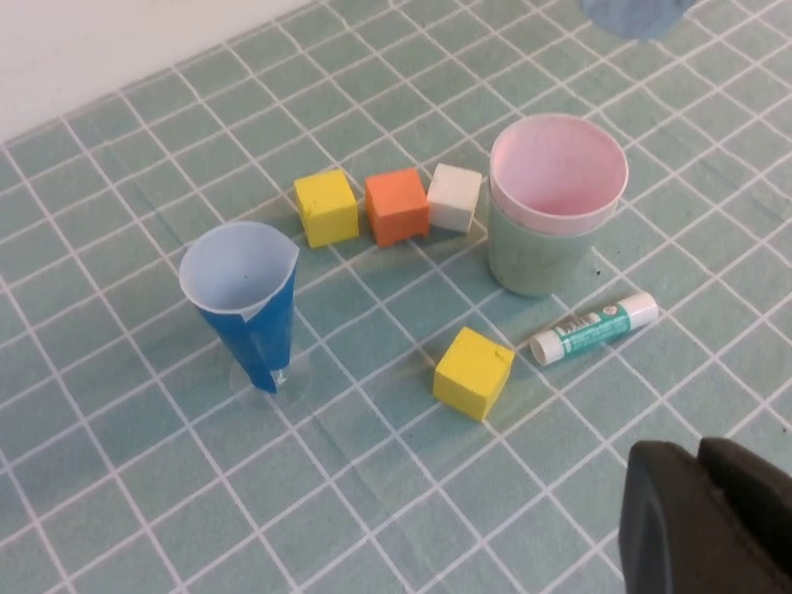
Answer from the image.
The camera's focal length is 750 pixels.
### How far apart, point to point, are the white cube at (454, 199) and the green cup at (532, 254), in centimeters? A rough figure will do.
Roughly 9 cm.

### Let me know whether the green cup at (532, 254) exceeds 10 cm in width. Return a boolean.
false

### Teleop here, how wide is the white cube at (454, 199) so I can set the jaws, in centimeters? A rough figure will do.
3 cm

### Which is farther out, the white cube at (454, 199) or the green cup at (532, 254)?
Farther: the white cube

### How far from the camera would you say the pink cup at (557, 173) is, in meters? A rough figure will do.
0.47 m from the camera.

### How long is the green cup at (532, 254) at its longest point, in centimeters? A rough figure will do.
My estimate is 10 cm.

